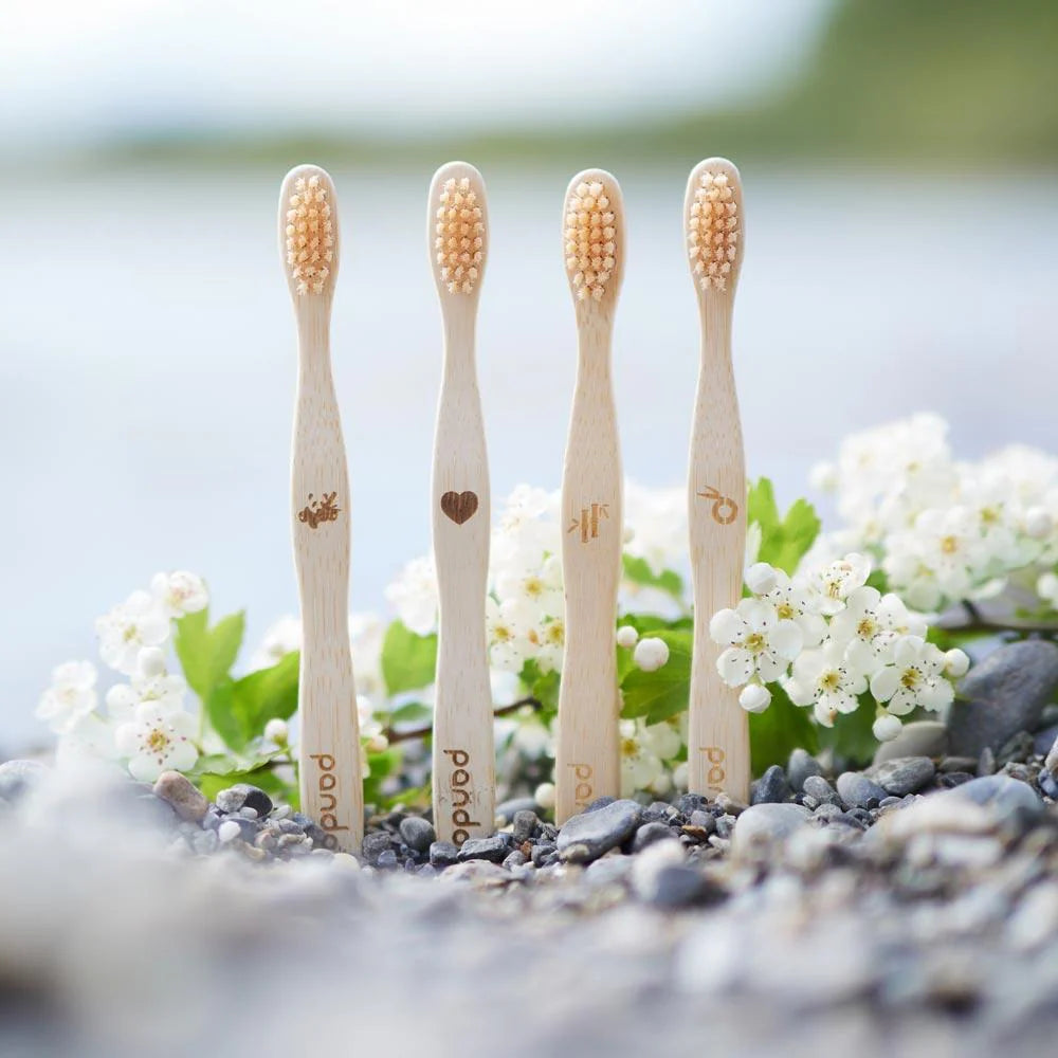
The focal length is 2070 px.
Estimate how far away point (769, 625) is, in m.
0.401
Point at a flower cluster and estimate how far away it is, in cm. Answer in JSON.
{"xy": [832, 646], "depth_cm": 41.2}
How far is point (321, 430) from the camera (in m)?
0.403
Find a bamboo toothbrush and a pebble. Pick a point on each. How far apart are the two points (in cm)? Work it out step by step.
Bamboo toothbrush: at (322, 520), depth ≈ 40.4 cm
Pebble: at (598, 831), depth ≈ 39.2 cm
Offset in the image plane ≈ 8.0 cm
Depth offset = 40.4 − 39.2 = 1.2 cm
Straight-line distance = √(offset in the image plane² + depth offset²) = √(8.0² + 1.2²) = 8.1 cm
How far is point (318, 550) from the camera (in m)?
0.405
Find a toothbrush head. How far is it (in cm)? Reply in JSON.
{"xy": [714, 224], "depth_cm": 39.7}
